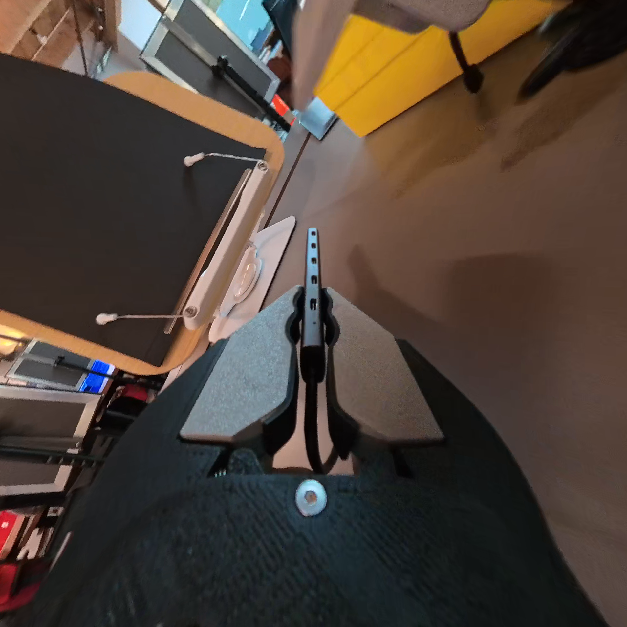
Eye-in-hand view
Give me the direct distance from the spot at pixel [567, 128] to the spot at pixel [205, 191].
A. 32 cm
B. 19 cm
C. 11 cm
Answer:
A. 32 cm
Between the spot at pixel [384, 118] and the spot at pixel [177, 51], which is at greater depth?
A. the spot at pixel [384, 118]
B. the spot at pixel [177, 51]
Answer:
B. the spot at pixel [177, 51]
Would the spot at pixel [335, 471] be more than 30 cm from the camera in this shot?
A. Yes
B. No
Answer:
B. No
